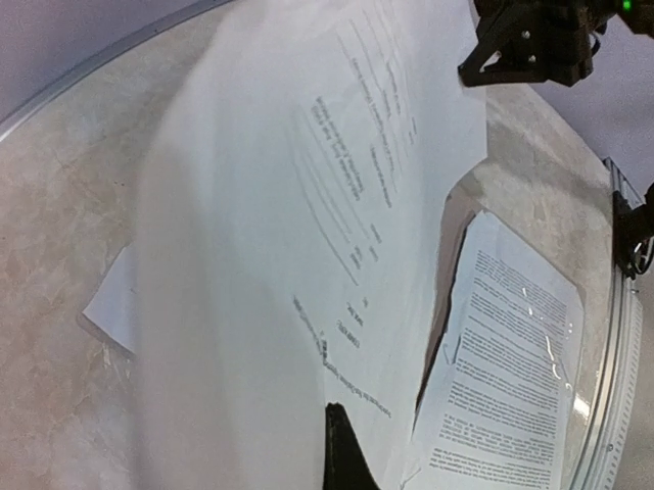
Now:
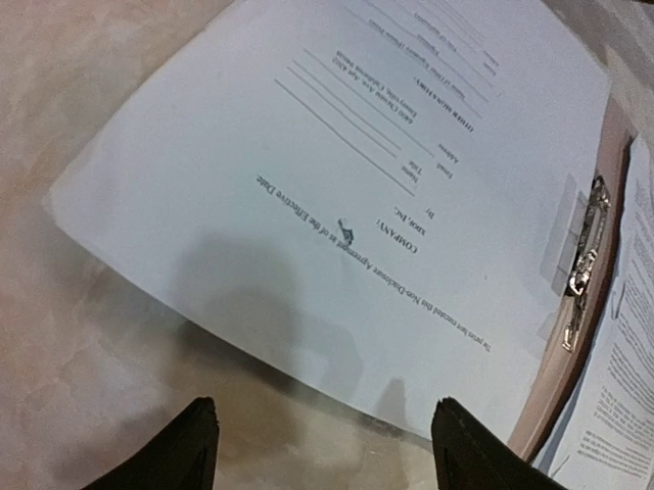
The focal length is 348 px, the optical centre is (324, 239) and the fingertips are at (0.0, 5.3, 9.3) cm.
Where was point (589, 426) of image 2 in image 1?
[436, 445]
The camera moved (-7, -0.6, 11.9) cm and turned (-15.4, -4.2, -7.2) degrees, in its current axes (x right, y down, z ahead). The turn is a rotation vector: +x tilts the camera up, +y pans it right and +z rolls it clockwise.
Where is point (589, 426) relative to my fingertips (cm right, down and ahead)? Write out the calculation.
Match in image 1: (436, 445)
Lens distortion: too large to triangulate
Depth by eye ≈ 14.9 cm
Right of the camera ≈ 16.2 cm
Down from the camera ≈ 11.5 cm
Offset = (right, down, depth) - fingertips = (16.2, 11.5, 14.9) - (0.0, 5.3, 9.3) = (16.2, 6.2, 5.6) cm
Between the fingers? no
